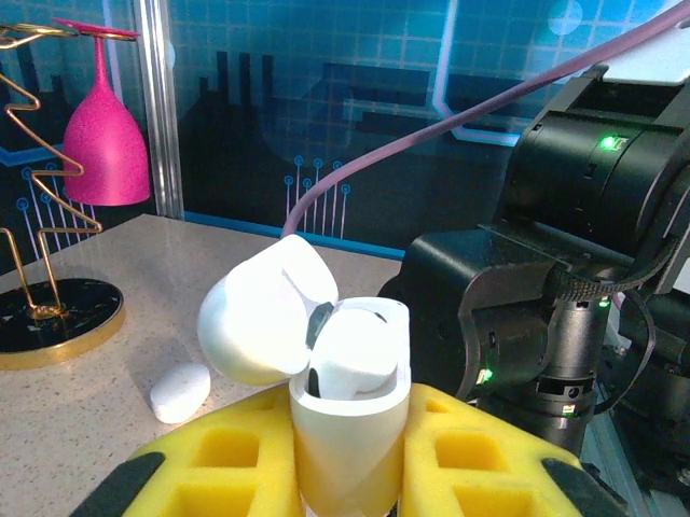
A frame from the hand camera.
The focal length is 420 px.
> What's the distance to the white pebble case located at 180,391 from the camera position?
A. 17cm
B. 36cm
C. 78cm
D. 167cm
B
> Can you tell how far the seated earbud located at 353,355 is from the camera?
A. 12cm
B. 32cm
C. 19cm
D. 7cm
D
> The white charging case located at 347,442 — depth?
A. 7cm
B. 10cm
A
> Give the 3D distance separating the white charging case located at 347,442 and the white pebble case located at 180,391.
A. 34cm
B. 16cm
C. 7cm
A
> Of the spot at pixel 154,125 and the spot at pixel 145,401, which lies nearer to the camera?
A. the spot at pixel 145,401
B. the spot at pixel 154,125
A
> From where this photo was taken, how far away is the spot at pixel 156,346?
A. 46cm
B. 23cm
C. 90cm
A
> Please determine how far apart the spot at pixel 145,401 and the spot at pixel 373,383 are.
A. 38cm
B. 10cm
C. 5cm
D. 20cm
A
